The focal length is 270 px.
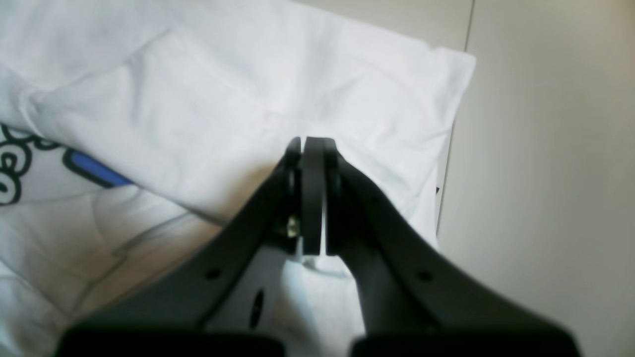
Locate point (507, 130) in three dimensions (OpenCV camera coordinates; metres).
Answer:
(0.140, -0.036, 0.201)

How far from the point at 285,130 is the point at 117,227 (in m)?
0.091

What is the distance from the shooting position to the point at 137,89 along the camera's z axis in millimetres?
130

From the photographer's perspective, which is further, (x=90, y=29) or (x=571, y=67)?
(x=571, y=67)

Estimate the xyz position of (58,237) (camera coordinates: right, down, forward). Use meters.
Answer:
(-0.114, 0.026, 0.117)

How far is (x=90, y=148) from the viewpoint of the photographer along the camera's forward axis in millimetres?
121

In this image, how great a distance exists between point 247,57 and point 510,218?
20.4 centimetres

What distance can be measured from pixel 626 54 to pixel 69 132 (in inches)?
17.60

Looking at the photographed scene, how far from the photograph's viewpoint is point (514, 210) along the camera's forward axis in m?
0.194

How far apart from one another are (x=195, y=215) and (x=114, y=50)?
91mm

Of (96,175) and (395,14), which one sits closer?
(96,175)

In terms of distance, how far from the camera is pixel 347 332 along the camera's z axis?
0.476 feet

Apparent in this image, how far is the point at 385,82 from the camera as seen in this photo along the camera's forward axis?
0.536ft

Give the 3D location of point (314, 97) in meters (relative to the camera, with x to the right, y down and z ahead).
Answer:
(-0.002, -0.046, 0.155)

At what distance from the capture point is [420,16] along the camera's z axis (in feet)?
0.624

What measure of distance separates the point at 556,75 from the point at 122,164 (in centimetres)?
31.6

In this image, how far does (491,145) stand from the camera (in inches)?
7.69

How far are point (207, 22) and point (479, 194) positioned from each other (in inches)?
7.89

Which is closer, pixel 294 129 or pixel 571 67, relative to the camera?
pixel 294 129

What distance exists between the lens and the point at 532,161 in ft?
0.672

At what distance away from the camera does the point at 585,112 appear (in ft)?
0.752
